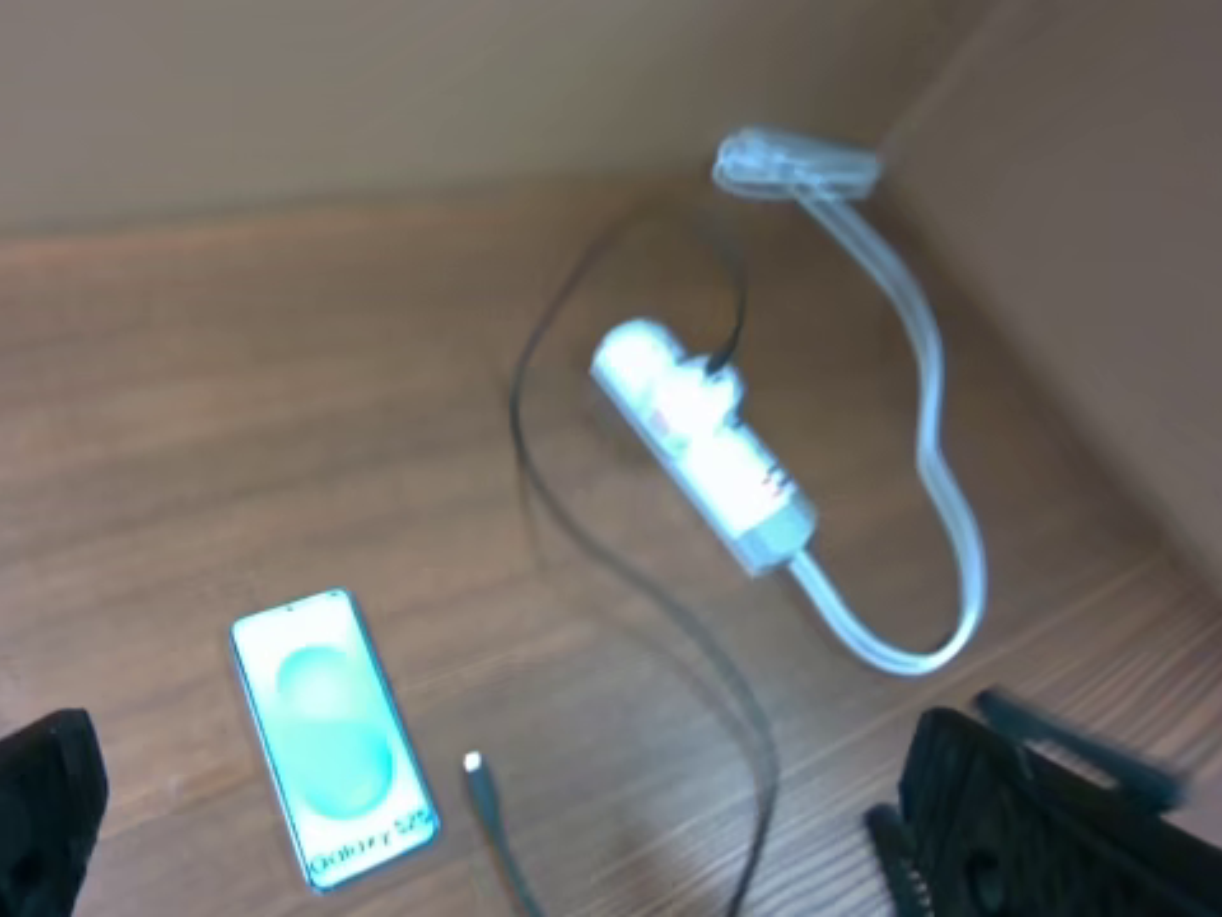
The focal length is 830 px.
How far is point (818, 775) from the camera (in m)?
0.519
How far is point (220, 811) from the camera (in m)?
0.411
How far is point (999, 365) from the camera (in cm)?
81.0
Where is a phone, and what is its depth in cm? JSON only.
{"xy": [352, 793], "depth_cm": 43.1}
